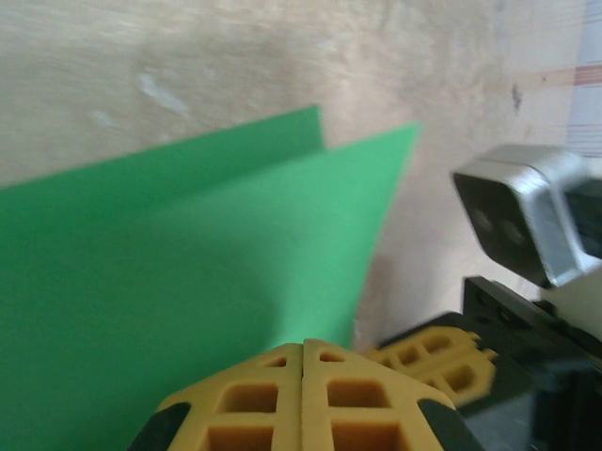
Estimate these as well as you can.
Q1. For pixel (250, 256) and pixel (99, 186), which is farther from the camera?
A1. Pixel (250, 256)

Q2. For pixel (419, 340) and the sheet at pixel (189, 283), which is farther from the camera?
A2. Pixel (419, 340)

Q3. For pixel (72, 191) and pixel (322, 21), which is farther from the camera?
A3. Pixel (322, 21)

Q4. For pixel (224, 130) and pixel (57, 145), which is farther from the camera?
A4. Pixel (224, 130)

